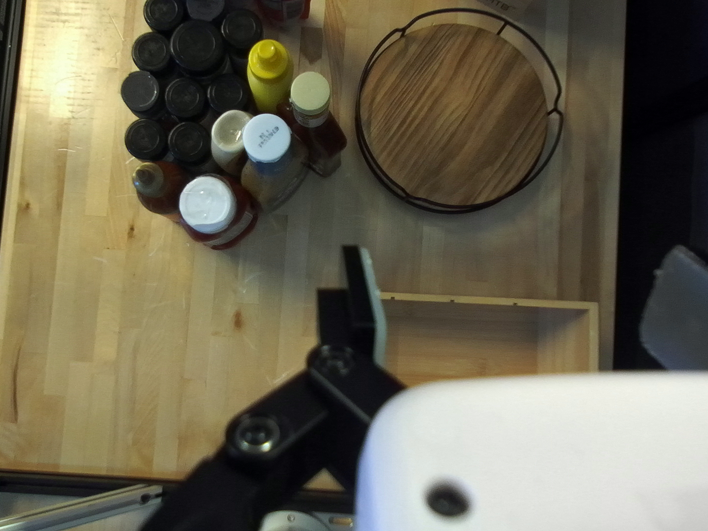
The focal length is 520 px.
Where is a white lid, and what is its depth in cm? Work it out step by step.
Position in the image: (206, 199)
Opposite edges: (185, 186), (230, 223)
Size in the image = sqrt((230 - 185)^2 + (223 - 186)^2) = 58 px
Physical size ≈ 5.5 cm
Distance from the camera = focal length * physical size / size in the image = 520 * 5.5 / 58 = 49.3 cm
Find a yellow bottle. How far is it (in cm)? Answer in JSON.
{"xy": [269, 58], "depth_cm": 50.0}
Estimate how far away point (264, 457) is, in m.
0.10
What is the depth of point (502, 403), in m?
0.09
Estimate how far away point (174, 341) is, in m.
0.64
